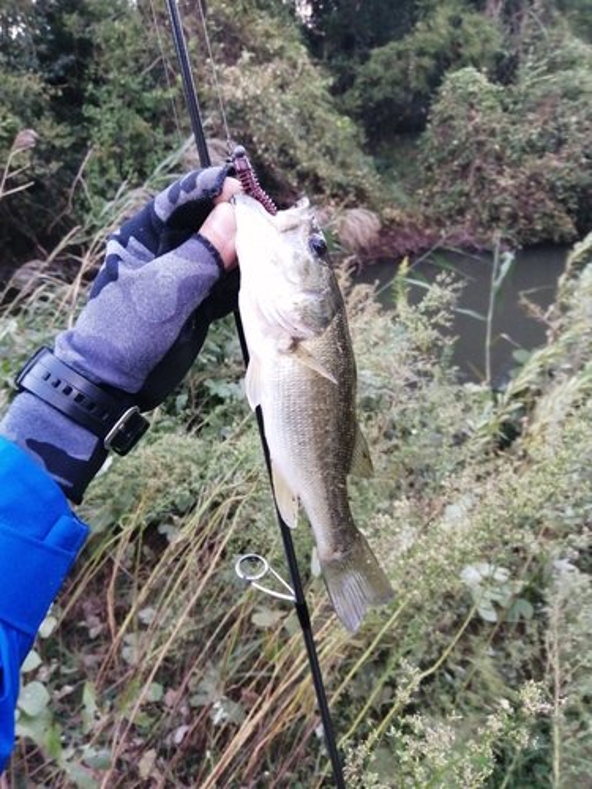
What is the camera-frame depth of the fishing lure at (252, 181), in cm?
37.9
